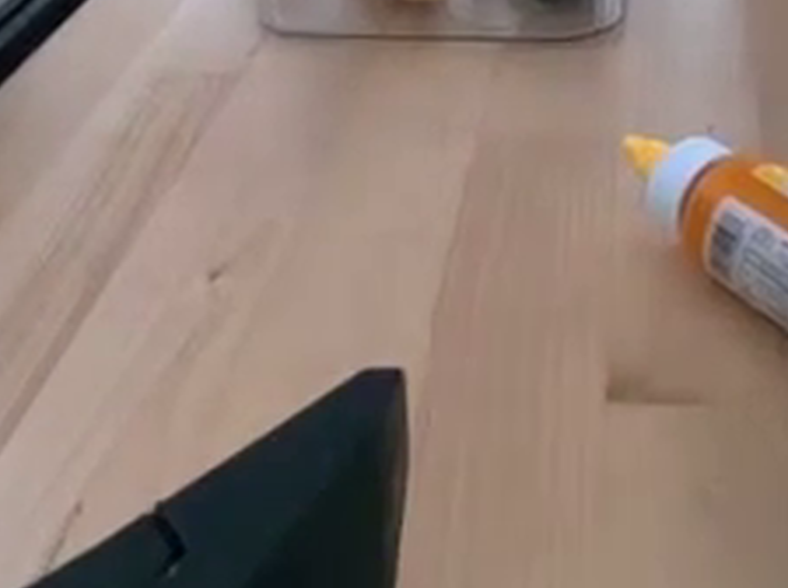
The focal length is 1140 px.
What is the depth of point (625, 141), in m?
0.38
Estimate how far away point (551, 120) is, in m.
0.39
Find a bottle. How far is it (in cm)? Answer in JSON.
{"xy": [772, 250], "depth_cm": 28.2}
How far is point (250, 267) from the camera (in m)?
0.32
